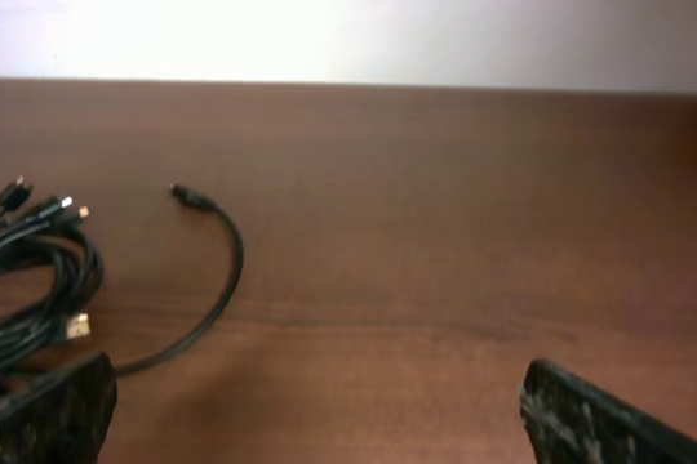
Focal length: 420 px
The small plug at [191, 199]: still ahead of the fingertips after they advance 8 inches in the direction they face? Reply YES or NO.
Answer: YES
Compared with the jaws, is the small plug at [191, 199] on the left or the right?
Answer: Left
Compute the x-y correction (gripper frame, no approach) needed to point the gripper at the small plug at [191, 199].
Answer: Left: 4.6 inches; down: 2.3 inches
